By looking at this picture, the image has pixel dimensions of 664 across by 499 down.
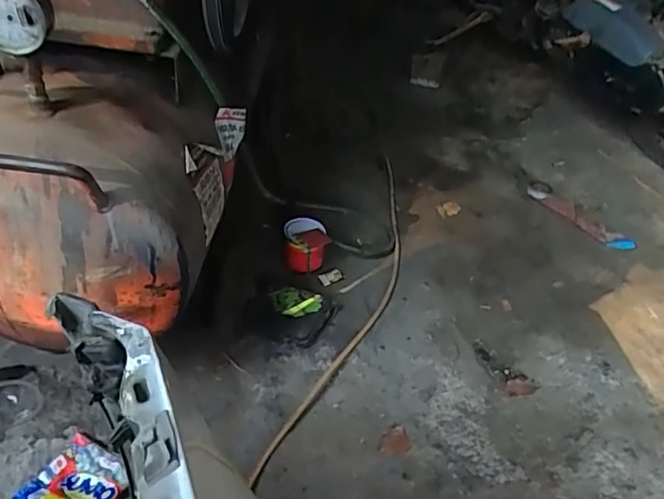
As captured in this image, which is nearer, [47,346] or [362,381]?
[47,346]

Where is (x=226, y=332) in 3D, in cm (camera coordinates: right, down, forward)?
(-16.3, 12.8, 83.4)

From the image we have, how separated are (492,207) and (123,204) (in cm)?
86.2

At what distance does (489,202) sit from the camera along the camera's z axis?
1181mm

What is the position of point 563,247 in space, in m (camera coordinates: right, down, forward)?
(0.463, -0.005, 1.078)

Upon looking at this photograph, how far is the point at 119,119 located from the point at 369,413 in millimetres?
510

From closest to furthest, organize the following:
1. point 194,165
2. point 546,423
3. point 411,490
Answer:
point 194,165 → point 411,490 → point 546,423

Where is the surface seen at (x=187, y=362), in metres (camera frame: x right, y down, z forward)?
(-0.220, 0.172, 0.823)

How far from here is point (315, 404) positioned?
786 mm

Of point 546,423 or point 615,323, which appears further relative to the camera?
point 615,323

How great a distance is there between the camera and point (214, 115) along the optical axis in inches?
26.14

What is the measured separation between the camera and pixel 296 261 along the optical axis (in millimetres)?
942

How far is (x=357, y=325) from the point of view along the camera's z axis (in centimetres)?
86.9

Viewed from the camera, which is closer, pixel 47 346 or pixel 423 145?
pixel 47 346

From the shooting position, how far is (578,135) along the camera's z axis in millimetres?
1424

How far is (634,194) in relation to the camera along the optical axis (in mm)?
1232

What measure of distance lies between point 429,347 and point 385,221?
12.82 inches

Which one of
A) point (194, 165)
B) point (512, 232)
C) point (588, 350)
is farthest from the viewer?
point (512, 232)

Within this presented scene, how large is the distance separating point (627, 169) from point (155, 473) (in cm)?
138.9

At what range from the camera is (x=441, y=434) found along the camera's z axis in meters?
0.740

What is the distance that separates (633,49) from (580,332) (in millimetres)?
634

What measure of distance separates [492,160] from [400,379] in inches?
28.75

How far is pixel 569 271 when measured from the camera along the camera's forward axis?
102.3 cm
